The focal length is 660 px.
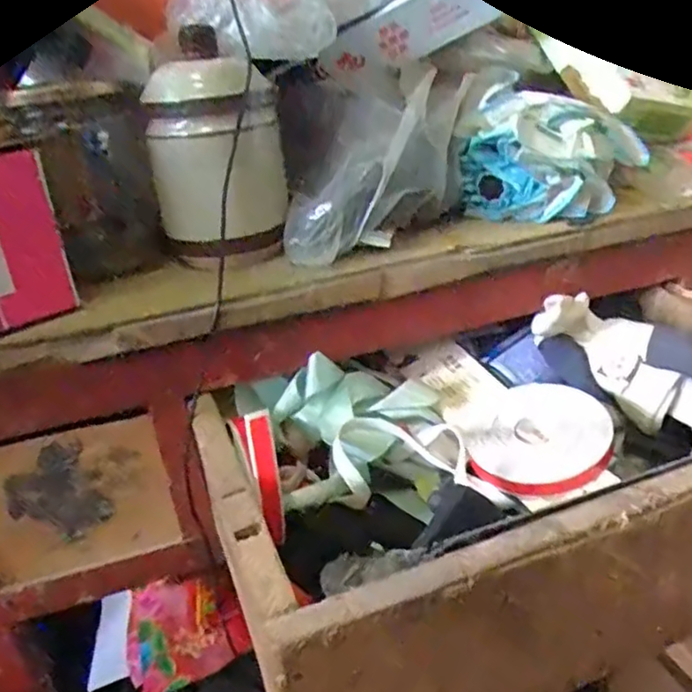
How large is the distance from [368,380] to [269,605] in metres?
0.23

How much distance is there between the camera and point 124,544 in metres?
0.48

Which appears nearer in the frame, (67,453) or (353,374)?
(67,453)

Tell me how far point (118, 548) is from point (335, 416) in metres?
0.19

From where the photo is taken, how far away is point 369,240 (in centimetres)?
46.3

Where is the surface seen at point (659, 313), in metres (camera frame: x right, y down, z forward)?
(0.261, -0.027, 0.547)

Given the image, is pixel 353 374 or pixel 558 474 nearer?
pixel 558 474

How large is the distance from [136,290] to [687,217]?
43.1 cm

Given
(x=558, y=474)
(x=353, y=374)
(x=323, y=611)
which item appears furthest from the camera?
(x=353, y=374)

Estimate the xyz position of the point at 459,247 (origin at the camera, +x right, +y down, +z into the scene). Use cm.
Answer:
(8.1, -7.0, 47.0)

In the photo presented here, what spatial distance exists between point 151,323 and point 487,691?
283 millimetres

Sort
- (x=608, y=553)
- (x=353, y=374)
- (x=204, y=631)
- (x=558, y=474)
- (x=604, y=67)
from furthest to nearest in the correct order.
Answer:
(x=204, y=631) → (x=604, y=67) → (x=353, y=374) → (x=558, y=474) → (x=608, y=553)

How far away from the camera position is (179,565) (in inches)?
20.21

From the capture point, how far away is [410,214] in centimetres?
47.9

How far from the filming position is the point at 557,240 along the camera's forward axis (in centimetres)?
48.8

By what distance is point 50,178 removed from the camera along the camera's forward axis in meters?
0.42

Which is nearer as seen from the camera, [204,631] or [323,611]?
[323,611]

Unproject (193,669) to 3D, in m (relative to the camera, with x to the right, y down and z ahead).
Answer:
(-0.145, 0.308, 0.625)

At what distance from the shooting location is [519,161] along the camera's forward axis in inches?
19.14

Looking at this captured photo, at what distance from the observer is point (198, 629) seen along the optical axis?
25.56 inches

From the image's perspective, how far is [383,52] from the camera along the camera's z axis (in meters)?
0.55

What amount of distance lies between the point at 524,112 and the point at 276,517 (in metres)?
0.33

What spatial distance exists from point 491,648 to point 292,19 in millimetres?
421
